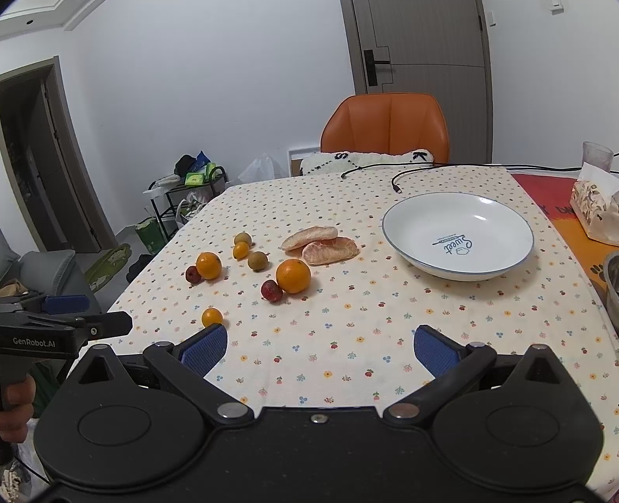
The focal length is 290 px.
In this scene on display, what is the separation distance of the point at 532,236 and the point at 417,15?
1.730 meters

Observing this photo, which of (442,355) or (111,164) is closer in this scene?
(442,355)

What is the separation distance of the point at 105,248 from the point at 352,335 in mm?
3076

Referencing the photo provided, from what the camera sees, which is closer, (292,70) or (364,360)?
(364,360)

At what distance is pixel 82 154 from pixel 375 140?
8.594 feet

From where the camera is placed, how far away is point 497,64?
120.2 cm

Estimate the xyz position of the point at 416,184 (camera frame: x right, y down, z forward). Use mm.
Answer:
(220, -139, 568)

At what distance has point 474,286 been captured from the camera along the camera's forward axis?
30.0cm

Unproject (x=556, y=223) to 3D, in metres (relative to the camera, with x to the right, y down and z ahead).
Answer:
(0.423, -0.051, 0.370)

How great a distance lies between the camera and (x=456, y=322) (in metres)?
0.266

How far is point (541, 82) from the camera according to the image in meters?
0.819

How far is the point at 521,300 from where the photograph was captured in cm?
26.3

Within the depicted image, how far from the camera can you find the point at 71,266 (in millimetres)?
1224

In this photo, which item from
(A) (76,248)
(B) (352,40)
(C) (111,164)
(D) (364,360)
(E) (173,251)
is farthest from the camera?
(A) (76,248)

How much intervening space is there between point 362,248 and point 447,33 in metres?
1.745

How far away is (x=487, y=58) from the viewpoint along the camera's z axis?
1267mm

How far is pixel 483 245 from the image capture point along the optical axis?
0.350m

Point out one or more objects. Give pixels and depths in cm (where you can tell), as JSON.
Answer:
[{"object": "empty white bowl", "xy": [458, 235], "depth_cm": 38.1}, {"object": "tissue pack", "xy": [597, 209]}]
